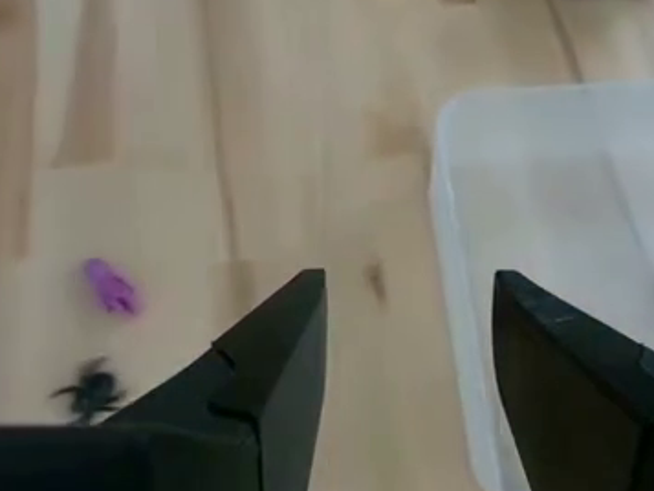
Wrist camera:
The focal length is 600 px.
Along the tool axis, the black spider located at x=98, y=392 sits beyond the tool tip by 13 cm.
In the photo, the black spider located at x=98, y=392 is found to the left of the gripper.
